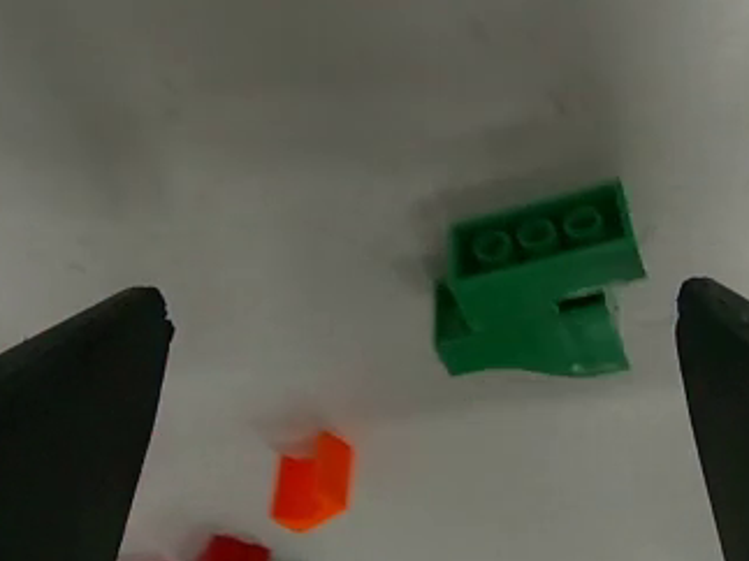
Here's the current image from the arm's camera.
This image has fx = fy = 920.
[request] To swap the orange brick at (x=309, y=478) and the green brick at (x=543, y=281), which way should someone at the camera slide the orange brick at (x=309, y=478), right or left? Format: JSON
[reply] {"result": "right"}
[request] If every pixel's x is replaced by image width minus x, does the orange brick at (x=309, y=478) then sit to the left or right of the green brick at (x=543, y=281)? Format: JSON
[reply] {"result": "right"}
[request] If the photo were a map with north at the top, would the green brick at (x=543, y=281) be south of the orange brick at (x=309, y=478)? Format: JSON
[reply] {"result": "no"}
